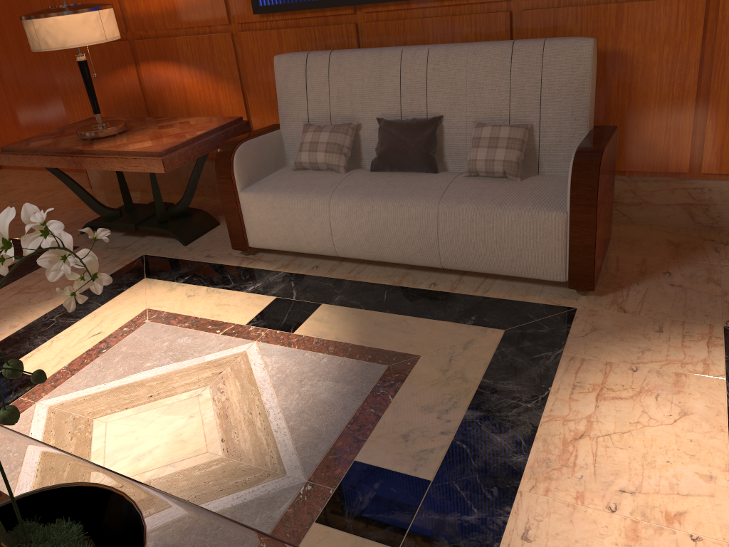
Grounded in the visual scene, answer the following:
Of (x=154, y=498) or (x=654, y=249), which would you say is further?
(x=654, y=249)

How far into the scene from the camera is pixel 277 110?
369 centimetres

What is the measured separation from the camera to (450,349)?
2322 millimetres

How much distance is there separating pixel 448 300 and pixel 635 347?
75 centimetres

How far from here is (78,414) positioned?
223 centimetres

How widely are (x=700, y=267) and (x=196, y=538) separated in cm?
236

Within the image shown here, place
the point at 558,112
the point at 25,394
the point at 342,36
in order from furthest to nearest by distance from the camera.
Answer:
the point at 342,36 > the point at 558,112 > the point at 25,394

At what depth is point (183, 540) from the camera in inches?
41.5

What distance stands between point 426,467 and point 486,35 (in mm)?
2059

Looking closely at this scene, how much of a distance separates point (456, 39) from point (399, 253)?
1.10 m

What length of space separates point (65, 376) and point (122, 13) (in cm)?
244

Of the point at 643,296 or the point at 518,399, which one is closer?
the point at 518,399

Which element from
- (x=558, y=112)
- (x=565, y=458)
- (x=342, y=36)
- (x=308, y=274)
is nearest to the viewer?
(x=565, y=458)

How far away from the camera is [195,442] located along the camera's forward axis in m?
2.02

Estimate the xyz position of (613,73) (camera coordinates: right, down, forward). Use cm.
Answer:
(111, -78, 282)

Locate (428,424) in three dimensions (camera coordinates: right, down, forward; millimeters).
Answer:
(199, 549, 1968)

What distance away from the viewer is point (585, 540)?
153 centimetres

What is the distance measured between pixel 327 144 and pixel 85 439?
168 cm

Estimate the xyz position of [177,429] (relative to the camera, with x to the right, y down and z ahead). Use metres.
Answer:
(-0.62, 0.60, 2.09)

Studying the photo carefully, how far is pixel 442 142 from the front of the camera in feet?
9.71

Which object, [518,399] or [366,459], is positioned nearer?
[366,459]

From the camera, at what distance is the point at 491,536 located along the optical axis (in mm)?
1569

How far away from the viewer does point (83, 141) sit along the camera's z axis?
347cm
